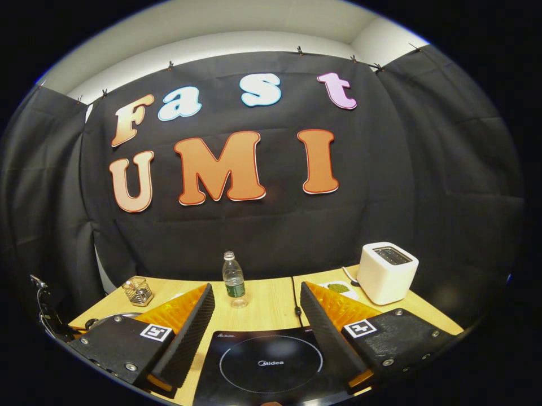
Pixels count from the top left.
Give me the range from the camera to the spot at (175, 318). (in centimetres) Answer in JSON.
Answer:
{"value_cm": 7.6}
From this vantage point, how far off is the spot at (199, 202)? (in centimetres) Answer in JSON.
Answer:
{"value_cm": 66.8}
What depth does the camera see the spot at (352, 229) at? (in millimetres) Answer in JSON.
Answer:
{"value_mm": 715}
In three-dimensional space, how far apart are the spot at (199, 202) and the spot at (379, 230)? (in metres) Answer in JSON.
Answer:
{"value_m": 0.797}
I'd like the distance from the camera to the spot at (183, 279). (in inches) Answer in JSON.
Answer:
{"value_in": 27.4}
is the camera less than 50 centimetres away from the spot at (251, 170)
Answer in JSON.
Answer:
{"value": false}
